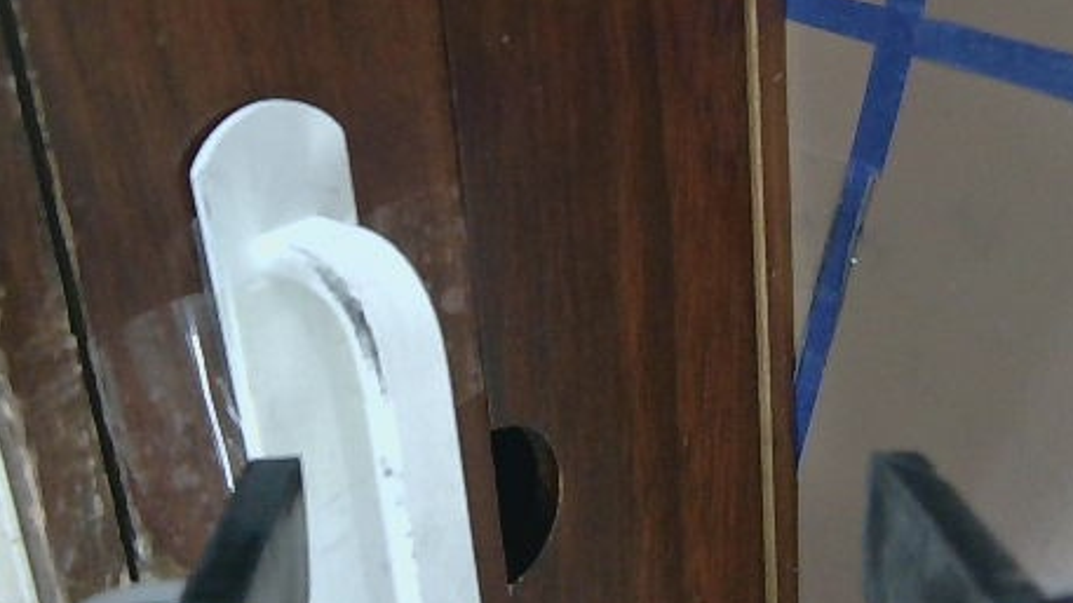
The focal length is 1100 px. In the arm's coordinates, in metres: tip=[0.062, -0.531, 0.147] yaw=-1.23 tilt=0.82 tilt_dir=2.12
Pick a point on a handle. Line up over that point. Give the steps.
Handle: at (400, 585)
Spot straight below the gripper: (1029, 223)
Error right in the image: about -0.027 m
Error up in the image: about -0.026 m
Image right, in the arm's axes = (cos(yaw), sin(yaw)) = (cos(-1.23), sin(-1.23)) = (0.334, -0.942)
Image up, in the arm's axes = (-sin(yaw), cos(yaw)) = (0.942, 0.334)
Move = error right * image right + error up * image up = -0.027 * (0.334, -0.942) + (-0.026) * (0.942, 0.334) = (-0.034, 0.017) m
New position = tip + move = (0.062, -0.531) + (-0.034, 0.017) = (0.028, -0.514) m
Distance to move = sqrt((-0.034)^2 + 0.017^2) = 0.038 m
Lined up before moving (within 0.02 m)? 0.038 >= 0.02, so no
